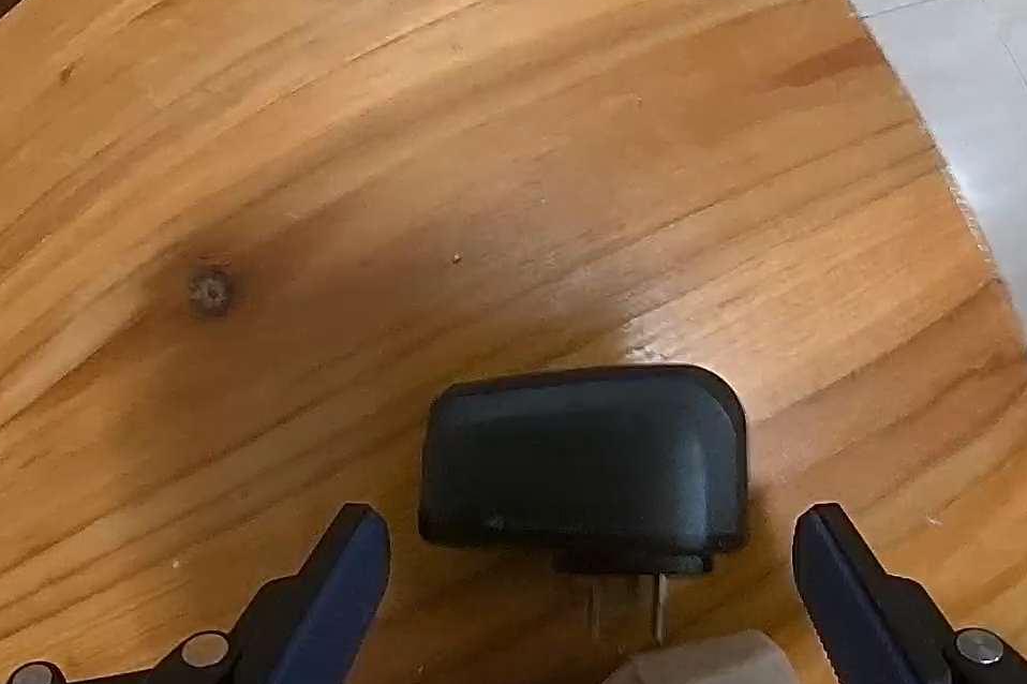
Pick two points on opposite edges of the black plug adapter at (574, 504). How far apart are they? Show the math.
Actual size ≈ 5.7 cm
Edges: (418, 504), (747, 504)
Apparent size = 747 − 418 = 329 px
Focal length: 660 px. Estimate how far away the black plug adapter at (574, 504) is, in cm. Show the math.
Depth = focal length × actual size / apparent size = 660 × 5.7 / 329 = 11.4 cm
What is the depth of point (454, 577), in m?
0.13
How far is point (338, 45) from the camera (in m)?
0.13
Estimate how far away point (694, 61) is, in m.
0.14
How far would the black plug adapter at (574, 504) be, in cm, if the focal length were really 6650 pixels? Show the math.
Depth = focal length × actual size / apparent size = 6650 × 5.7 / 329 = 115.2 cm
